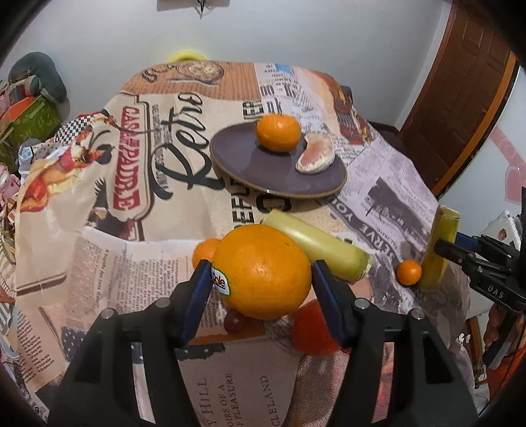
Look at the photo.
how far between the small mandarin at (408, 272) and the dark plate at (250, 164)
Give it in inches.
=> roughly 9.5 inches
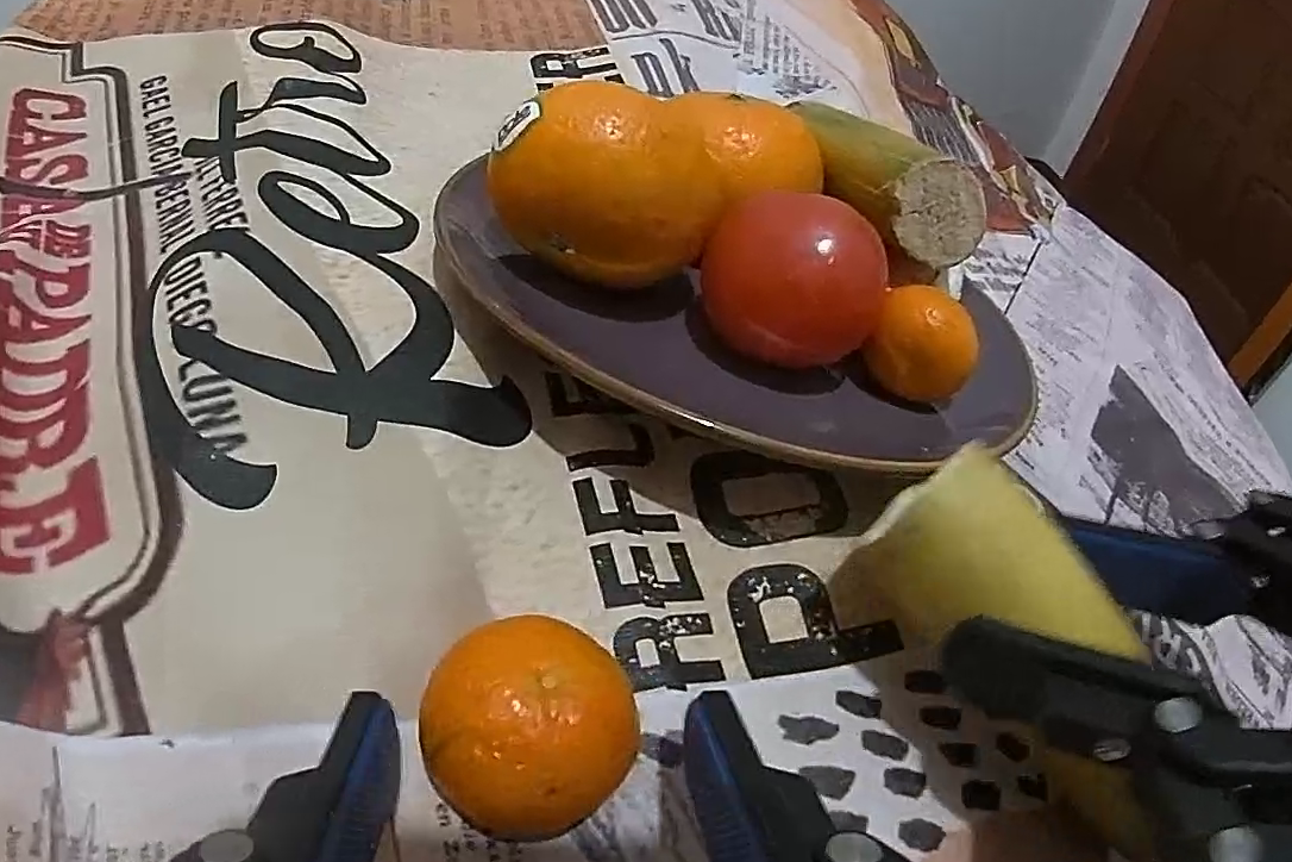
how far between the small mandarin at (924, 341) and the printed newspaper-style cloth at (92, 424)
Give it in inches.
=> roughly 8.5 inches
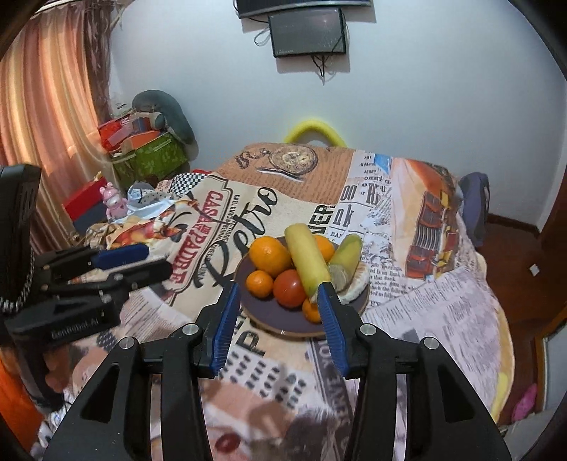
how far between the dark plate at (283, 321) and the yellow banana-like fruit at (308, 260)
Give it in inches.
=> roughly 3.2 inches
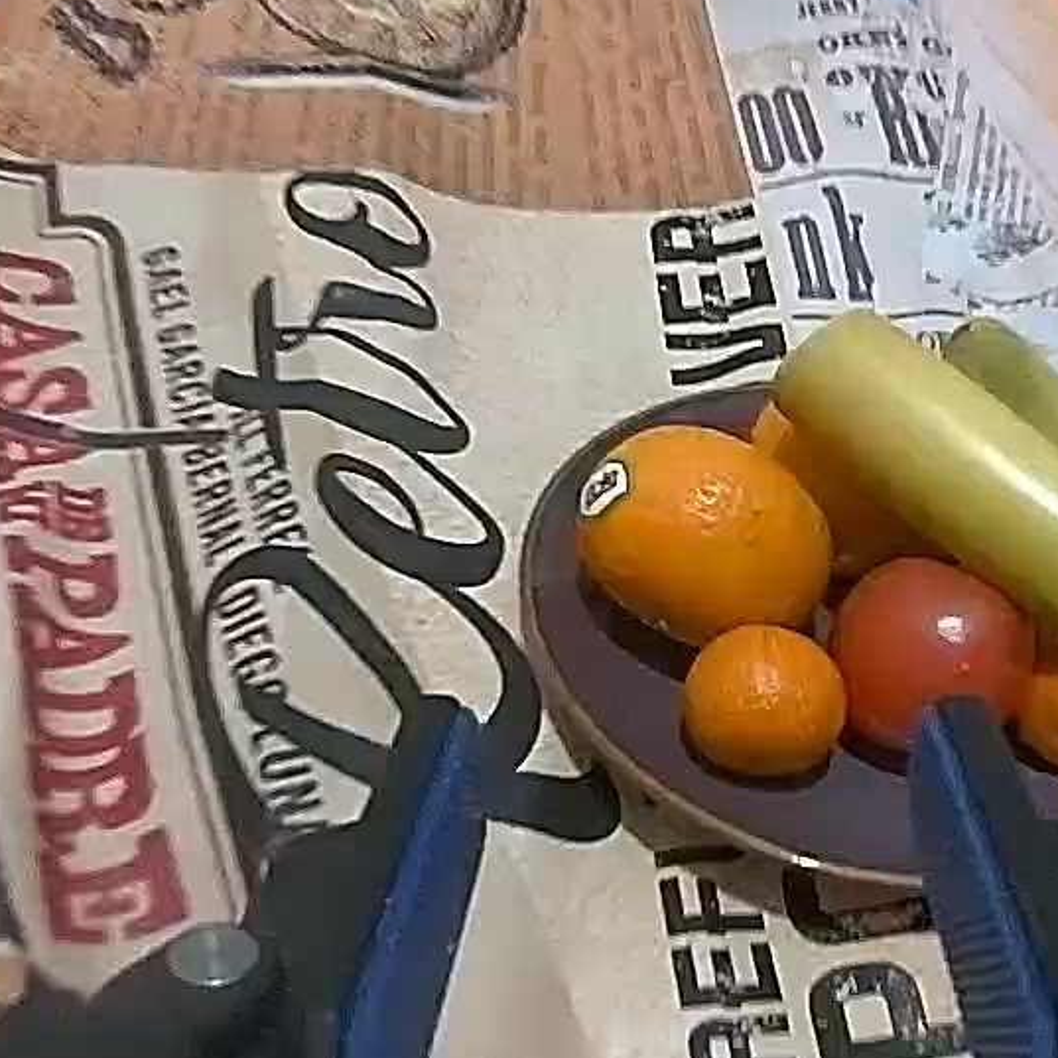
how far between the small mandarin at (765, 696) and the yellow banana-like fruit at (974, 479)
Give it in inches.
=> roughly 2.7 inches
